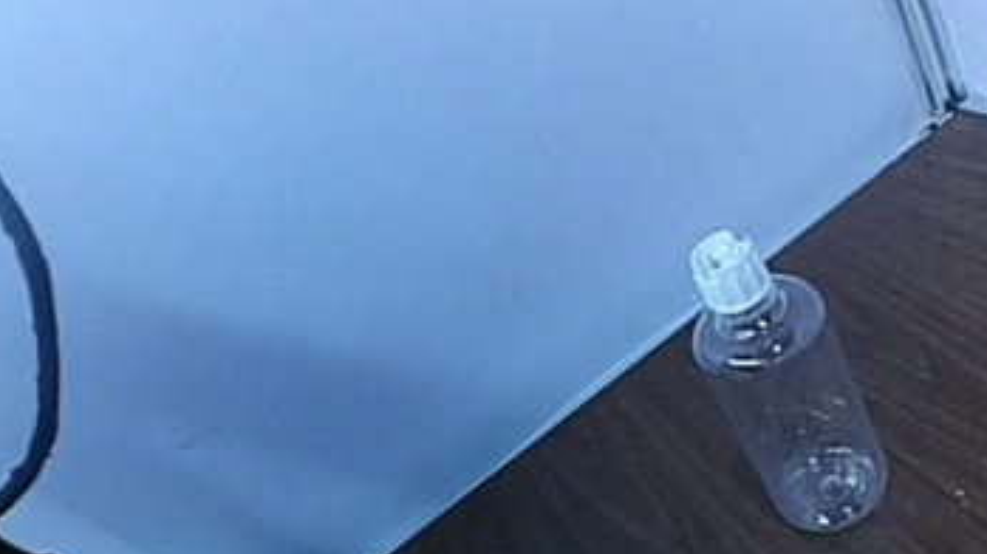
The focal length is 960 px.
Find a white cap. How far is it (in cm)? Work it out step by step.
Location: (733, 278)
Edges: (710, 234), (748, 310)
Apparent size = sqrt((748 - 710)^2 + (310 - 234)^2) = 85 px
Real size ≈ 3.9 cm
Distance from the camera = focal length * real size / apparent size = 960 * 3.9 / 85 = 44.0 cm
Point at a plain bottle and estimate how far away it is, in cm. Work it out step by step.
Location: (764, 340)
Edges: (722, 403), (843, 355)
Apparent size = sqrt((843 - 722)^2 + (403 - 355)^2) = 130 px
Real size ≈ 6.5 cm
Distance from the camera = focal length * real size / apparent size = 960 * 6.5 / 130 = 48.0 cm
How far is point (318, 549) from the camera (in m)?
0.75
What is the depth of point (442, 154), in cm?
64.3
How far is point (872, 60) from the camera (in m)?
0.75
